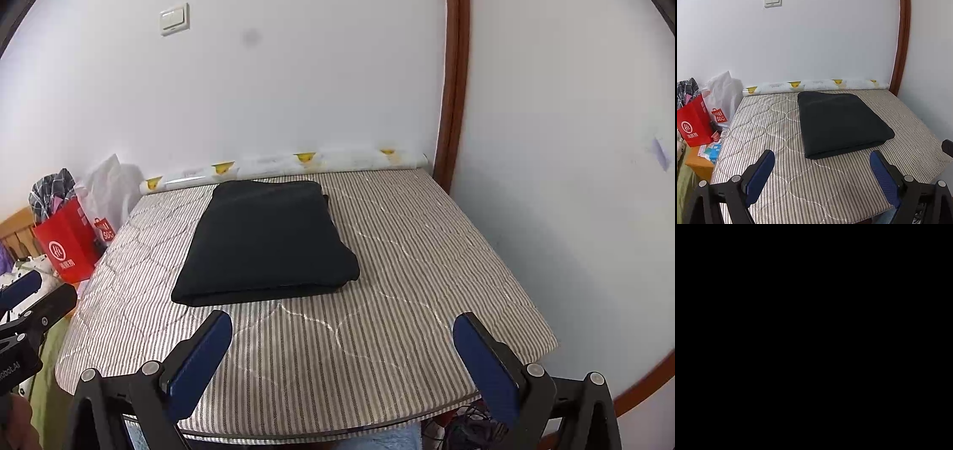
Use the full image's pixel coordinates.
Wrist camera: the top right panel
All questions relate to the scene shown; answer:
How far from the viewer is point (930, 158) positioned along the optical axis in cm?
34.4

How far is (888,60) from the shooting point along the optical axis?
29.42 inches

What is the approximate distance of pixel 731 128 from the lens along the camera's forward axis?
46.5 cm

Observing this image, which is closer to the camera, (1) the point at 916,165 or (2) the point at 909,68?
(1) the point at 916,165

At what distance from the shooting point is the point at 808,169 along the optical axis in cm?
34.0

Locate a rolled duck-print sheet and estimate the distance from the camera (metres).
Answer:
(816, 85), 0.721 metres

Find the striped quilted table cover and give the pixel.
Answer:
(773, 129)

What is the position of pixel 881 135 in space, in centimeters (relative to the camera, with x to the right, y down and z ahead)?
(21.7, 7.6, 39.3)

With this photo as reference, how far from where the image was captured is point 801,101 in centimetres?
56.7

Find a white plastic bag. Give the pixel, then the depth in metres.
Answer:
(721, 99), 0.578 metres

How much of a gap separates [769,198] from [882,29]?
959mm

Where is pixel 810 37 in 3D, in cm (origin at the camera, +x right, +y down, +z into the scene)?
(-2.9, -38.7, 61.4)

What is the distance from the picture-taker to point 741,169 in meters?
0.323

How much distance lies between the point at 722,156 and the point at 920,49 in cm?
117.2

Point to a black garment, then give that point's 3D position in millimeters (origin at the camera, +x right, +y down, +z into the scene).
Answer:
[841, 123], at (87, 37, 427)

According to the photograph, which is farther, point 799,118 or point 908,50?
point 908,50

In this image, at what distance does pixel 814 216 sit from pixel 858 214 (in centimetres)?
10.4

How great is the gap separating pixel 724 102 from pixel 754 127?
0.302 meters

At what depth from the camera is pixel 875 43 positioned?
0.671 metres

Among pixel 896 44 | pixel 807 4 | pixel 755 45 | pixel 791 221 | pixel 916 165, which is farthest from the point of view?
pixel 896 44

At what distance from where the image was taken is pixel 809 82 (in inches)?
28.79

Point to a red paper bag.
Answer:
[693,125]
